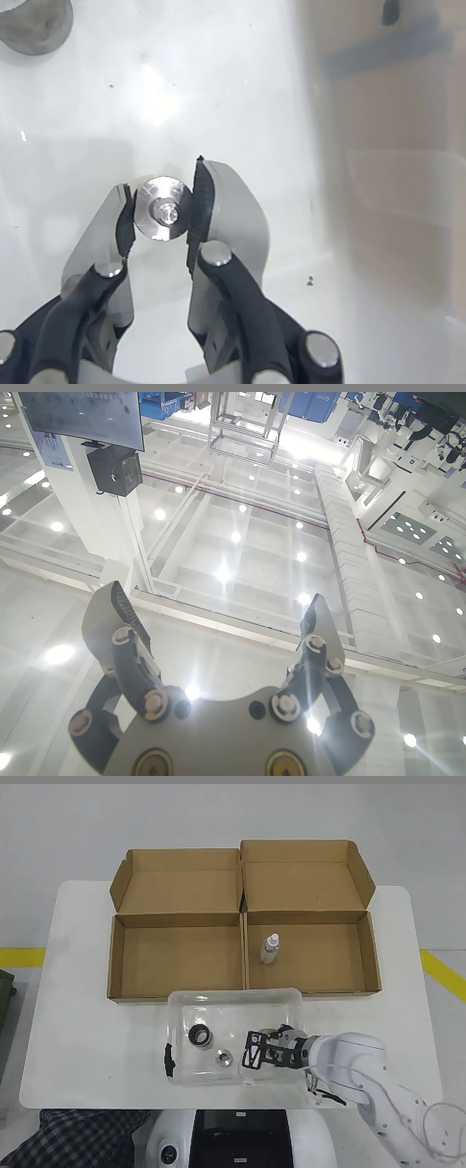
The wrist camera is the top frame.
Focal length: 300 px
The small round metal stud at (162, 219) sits 0.12 m from the camera.
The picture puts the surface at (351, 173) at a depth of 0.16 m.
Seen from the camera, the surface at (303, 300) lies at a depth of 0.20 m.
